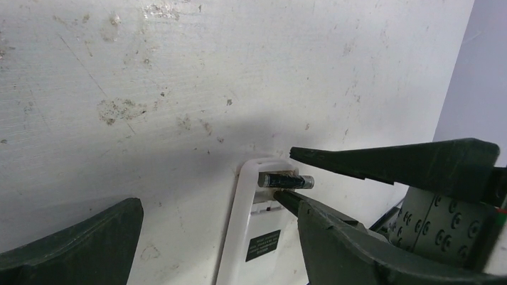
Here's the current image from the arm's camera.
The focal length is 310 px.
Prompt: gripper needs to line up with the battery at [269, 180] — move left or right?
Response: right

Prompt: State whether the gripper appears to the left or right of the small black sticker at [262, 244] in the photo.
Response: left

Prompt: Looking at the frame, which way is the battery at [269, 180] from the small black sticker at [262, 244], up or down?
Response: up

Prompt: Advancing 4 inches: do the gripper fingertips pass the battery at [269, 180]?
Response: yes

